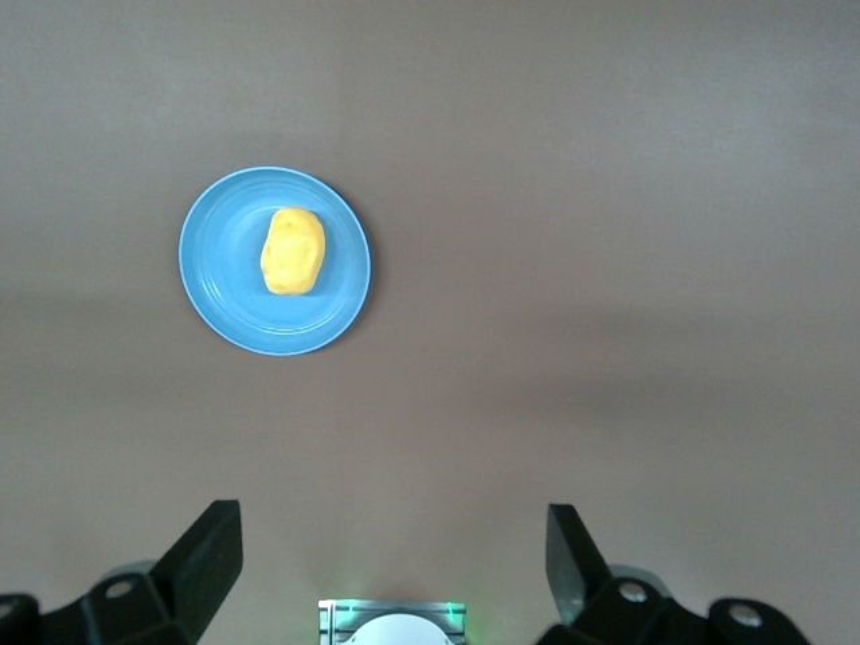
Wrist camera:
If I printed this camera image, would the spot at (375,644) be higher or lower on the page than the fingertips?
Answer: lower
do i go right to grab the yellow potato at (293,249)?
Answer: no
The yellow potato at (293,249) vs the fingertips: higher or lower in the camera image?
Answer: higher
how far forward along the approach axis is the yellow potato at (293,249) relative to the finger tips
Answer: 0.359 metres
